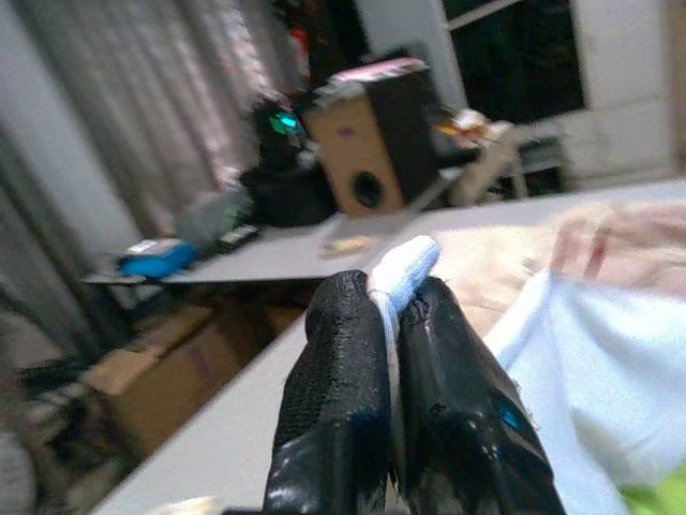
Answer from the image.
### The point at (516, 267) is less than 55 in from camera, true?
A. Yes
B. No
A.

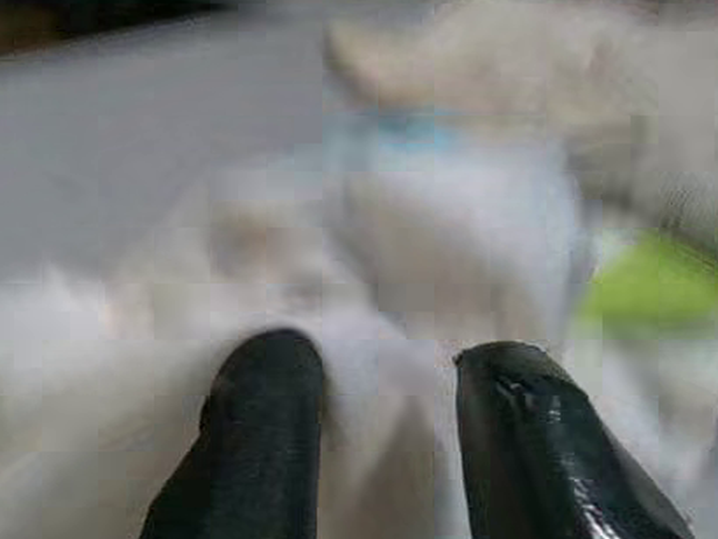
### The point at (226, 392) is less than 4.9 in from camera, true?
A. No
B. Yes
B.

